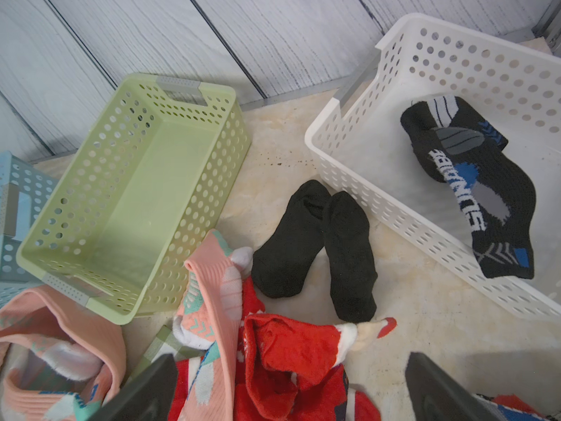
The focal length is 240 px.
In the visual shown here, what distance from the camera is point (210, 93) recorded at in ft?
1.103

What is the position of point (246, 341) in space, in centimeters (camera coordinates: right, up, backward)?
(-3.3, -11.9, -22.6)

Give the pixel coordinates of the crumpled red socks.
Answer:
(289, 349)

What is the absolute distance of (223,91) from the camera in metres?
0.323

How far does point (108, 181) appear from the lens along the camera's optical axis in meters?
0.378

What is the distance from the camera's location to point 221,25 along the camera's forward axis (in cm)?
34.3

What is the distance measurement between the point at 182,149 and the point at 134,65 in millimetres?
128

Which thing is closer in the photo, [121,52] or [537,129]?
[537,129]

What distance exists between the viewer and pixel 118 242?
38.0 centimetres

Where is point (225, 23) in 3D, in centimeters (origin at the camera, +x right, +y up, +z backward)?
(-7.4, 23.8, -34.2)

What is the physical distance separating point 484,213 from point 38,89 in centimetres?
61.9

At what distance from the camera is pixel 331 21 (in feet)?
1.107

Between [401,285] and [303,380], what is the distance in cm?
14.8

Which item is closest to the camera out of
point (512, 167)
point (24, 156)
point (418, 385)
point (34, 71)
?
point (418, 385)

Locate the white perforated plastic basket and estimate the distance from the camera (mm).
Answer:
[357, 186], 256 mm

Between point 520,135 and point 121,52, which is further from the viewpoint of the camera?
point 121,52

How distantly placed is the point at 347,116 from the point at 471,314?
255 mm

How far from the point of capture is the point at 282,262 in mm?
299

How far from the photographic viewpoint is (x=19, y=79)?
39.4cm
